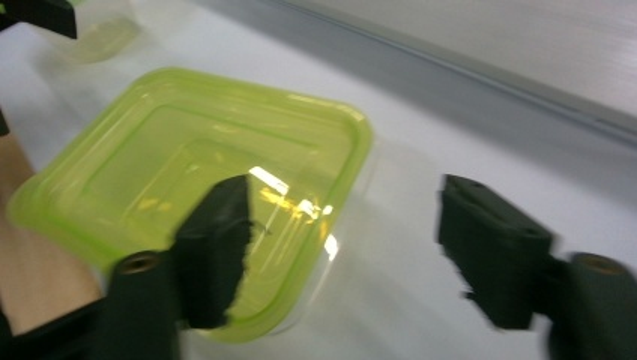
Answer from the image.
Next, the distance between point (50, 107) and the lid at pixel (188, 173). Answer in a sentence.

From point (50, 107) to the lid at pixel (188, 173) it is 0.171 meters.

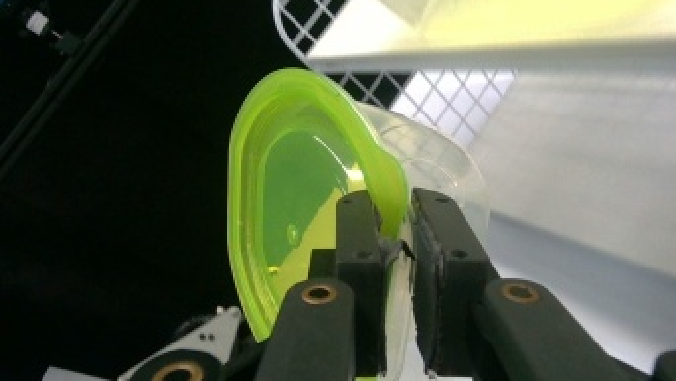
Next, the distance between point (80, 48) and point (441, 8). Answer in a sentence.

From point (80, 48) to point (441, 8) it is 1.037 meters.

